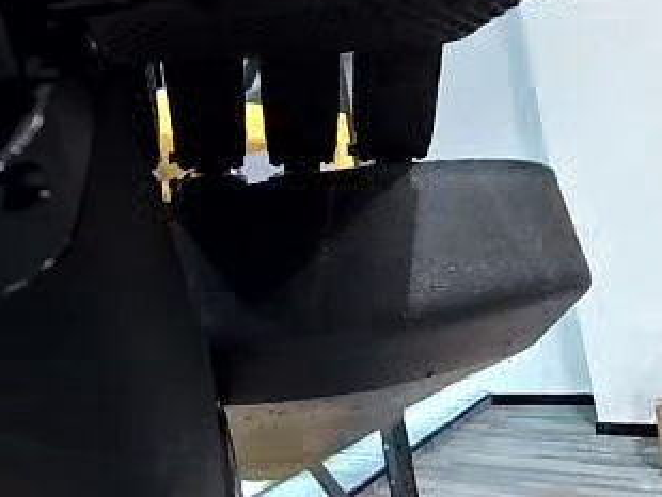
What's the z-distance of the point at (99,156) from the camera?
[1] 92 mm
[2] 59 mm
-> 2
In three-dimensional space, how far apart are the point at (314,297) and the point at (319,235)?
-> 10 mm.
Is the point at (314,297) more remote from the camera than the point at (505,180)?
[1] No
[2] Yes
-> 1
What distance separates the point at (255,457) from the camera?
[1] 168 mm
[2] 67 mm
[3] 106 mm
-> 3
